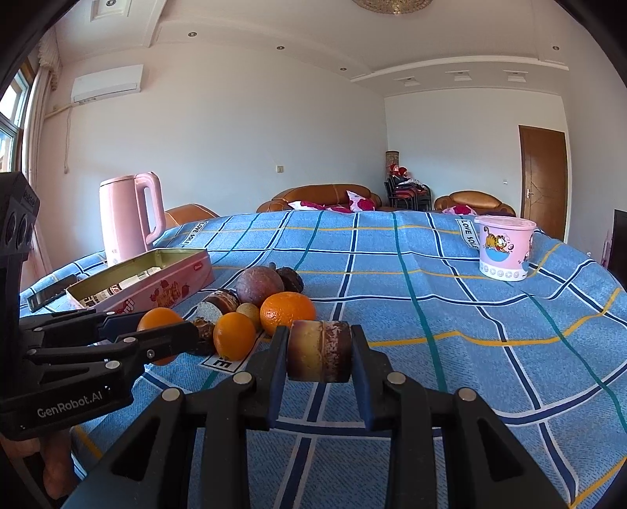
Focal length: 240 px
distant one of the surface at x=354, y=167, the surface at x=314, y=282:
the surface at x=354, y=167
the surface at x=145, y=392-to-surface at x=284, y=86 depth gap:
2.37 m
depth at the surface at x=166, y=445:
0.04 m
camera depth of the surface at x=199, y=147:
2.08 m
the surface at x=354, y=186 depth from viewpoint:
3.36 m
